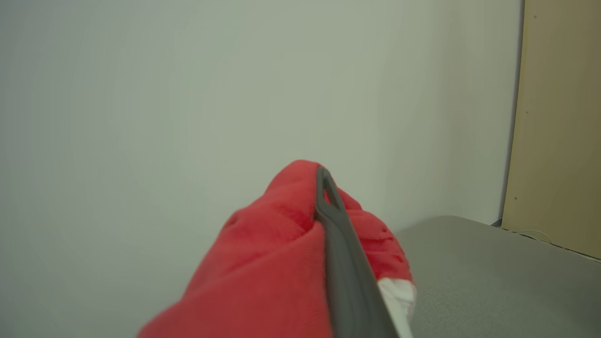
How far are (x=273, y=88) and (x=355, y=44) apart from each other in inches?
9.53

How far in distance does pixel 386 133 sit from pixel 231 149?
46.5 centimetres

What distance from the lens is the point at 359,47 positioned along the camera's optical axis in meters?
0.565

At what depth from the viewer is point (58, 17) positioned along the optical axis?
290 millimetres

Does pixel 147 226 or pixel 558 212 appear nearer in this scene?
pixel 147 226

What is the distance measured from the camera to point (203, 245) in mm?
507

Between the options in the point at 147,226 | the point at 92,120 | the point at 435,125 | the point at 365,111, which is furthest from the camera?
the point at 435,125

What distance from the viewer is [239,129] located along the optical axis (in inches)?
18.58

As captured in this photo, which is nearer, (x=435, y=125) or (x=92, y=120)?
(x=92, y=120)

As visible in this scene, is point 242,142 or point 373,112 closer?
point 242,142

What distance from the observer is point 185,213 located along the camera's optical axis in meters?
0.468

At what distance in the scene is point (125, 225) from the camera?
0.419m

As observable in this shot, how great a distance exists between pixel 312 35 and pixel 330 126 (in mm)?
207

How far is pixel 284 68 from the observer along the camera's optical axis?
0.481m

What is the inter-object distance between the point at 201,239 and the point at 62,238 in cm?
23.1

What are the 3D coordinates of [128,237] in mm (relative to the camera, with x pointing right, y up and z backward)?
(-324, -135, -428)

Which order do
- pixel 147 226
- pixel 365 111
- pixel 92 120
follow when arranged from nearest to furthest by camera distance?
1. pixel 92 120
2. pixel 147 226
3. pixel 365 111

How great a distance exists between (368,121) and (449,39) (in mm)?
403

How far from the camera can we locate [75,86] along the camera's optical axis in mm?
325

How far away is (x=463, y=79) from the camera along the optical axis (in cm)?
81.0

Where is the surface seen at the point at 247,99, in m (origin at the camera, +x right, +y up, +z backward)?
(-0.105, 0.135, -0.463)

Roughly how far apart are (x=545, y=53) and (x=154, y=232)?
4.818 feet

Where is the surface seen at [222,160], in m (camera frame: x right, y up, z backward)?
(-0.159, 0.012, -0.475)
